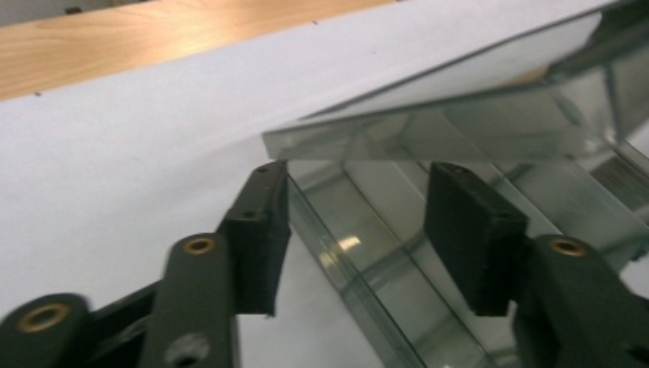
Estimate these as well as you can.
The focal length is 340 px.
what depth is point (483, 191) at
Around 8.6 centimetres.
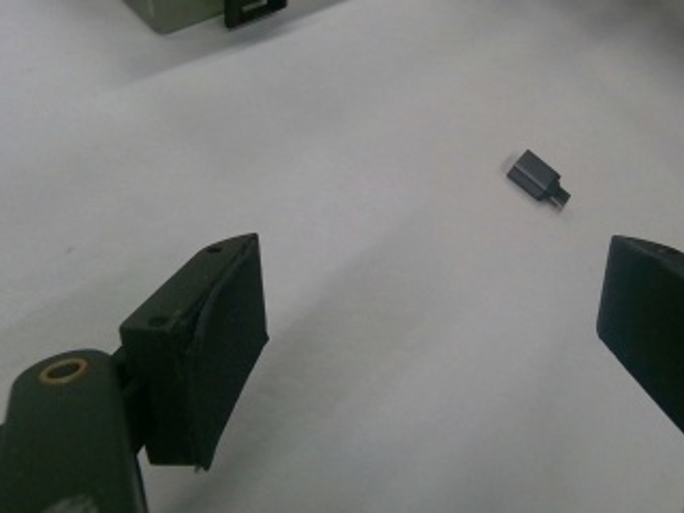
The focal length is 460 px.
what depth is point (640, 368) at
Around 8.5 centimetres.
